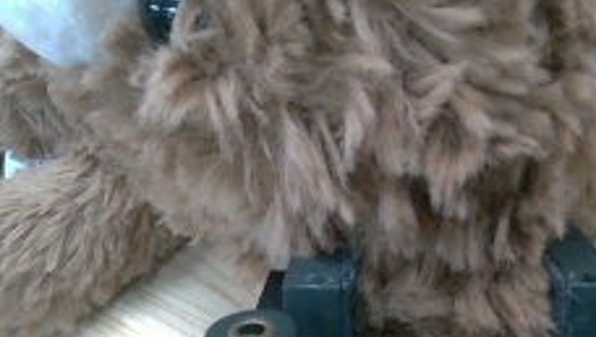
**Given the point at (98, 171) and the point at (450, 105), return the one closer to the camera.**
The point at (450, 105)

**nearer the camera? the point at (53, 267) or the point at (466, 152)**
The point at (466, 152)

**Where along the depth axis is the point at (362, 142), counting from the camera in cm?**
7.2 cm

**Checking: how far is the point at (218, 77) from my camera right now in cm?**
7.8 cm

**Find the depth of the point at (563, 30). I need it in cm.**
6.8 cm

